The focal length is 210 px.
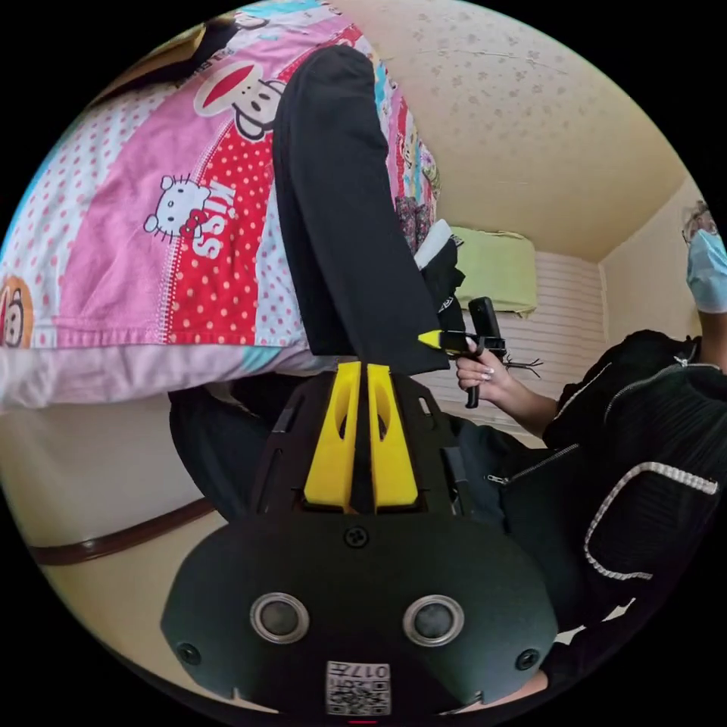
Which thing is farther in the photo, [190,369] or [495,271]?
[495,271]

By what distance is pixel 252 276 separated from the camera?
293 millimetres

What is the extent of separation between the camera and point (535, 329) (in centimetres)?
279.8

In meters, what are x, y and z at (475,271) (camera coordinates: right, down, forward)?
(1.563, -1.442, 2.644)

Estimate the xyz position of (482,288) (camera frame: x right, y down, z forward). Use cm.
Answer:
(164.7, -118.9, 267.5)

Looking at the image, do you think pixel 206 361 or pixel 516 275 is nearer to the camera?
pixel 206 361

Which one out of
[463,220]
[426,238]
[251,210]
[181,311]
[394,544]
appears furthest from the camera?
[463,220]

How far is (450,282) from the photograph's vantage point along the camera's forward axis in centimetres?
98.7

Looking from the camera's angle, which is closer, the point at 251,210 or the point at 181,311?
the point at 181,311

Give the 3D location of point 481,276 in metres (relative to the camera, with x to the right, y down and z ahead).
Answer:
(1.640, -1.376, 2.638)

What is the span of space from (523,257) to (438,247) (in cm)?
272.9

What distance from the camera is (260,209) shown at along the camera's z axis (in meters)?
0.28

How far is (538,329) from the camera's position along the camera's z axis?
2.78 meters

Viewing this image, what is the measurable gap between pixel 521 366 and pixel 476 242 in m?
2.01

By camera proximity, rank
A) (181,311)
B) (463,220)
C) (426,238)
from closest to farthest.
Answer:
(181,311) < (426,238) < (463,220)

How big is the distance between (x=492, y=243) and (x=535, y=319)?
1.40 m

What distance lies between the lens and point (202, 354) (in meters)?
0.25

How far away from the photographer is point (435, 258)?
0.89 m

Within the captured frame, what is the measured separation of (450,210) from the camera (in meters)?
2.24

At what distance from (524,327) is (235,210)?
3.83 meters

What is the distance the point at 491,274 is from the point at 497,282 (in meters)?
0.15

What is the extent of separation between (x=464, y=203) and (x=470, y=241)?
0.67m
